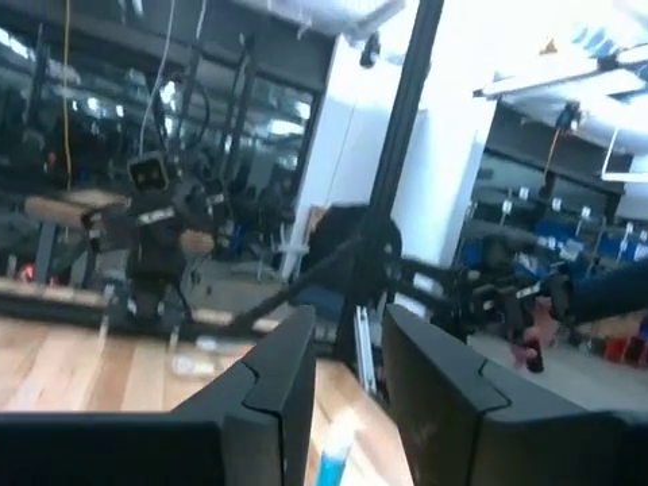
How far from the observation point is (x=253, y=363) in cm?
7.2

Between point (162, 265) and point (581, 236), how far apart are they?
5703mm

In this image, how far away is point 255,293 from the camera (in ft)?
13.327

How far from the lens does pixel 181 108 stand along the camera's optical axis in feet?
14.878

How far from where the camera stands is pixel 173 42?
4.428 meters

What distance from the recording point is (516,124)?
533.9cm

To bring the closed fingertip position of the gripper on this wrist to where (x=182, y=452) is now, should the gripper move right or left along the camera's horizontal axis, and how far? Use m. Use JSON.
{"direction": "left", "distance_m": 0.019}

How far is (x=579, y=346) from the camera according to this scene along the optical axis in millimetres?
5519

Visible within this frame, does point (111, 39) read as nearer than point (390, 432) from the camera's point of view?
No

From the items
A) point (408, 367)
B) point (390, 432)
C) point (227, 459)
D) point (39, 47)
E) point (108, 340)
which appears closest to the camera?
point (227, 459)

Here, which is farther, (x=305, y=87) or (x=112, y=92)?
(x=305, y=87)

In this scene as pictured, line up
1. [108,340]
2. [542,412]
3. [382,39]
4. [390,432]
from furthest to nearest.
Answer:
[382,39]
[108,340]
[390,432]
[542,412]

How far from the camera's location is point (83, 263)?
2761 mm

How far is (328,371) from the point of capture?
0.750 metres

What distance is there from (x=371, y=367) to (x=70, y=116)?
4479 mm

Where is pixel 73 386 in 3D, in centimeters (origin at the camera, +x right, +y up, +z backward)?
(-29.4, -16.9, -50.0)

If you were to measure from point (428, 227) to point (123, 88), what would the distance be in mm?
3422

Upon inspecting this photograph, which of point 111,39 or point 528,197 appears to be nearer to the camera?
point 111,39

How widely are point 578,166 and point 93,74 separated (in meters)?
5.581

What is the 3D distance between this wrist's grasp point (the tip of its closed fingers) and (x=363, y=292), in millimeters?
700

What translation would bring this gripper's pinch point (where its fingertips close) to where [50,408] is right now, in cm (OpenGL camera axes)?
(-29.6, -15.5, -33.9)

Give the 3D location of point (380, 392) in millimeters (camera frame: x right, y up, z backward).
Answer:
(92, -247, -722)

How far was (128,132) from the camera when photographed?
4.314 metres

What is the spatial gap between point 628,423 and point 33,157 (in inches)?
195.70

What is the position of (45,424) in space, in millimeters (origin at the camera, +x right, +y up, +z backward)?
(-22, -14, -34)

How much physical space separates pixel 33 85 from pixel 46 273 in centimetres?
314.9

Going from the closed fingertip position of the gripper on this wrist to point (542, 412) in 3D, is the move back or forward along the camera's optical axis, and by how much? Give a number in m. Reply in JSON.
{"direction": "back", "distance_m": 0.052}
